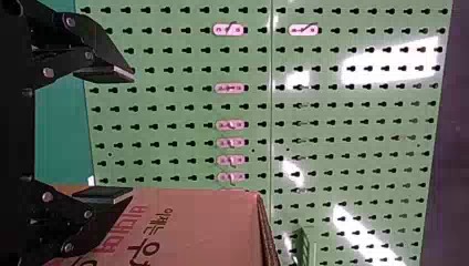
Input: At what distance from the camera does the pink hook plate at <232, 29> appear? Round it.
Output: 0.61 m
